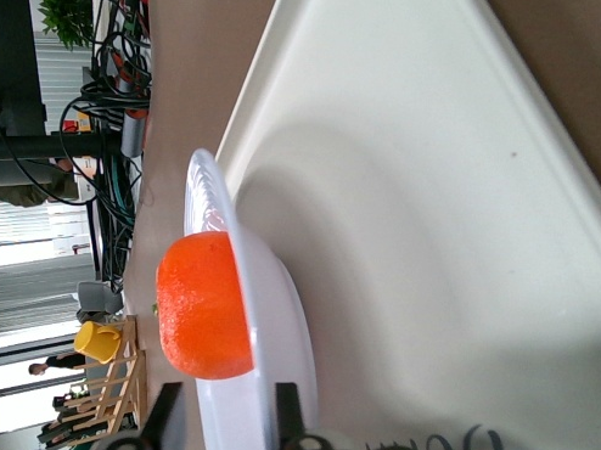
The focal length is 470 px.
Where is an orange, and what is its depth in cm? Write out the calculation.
Location: (203, 333)
Endpoints: (188, 236), (211, 379)
Apparent size = sqrt((211 - 188)^2 + (379 - 236)^2) = 145 px
Actual size: about 7.0 cm
Distance from the camera = focal length * actual size / apparent size = 470 * 7.0 / 145 = 22.7 cm
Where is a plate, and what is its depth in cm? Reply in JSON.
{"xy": [236, 404], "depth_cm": 30.1}
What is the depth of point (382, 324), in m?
0.176
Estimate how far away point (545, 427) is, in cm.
11.7
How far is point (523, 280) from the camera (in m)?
0.118
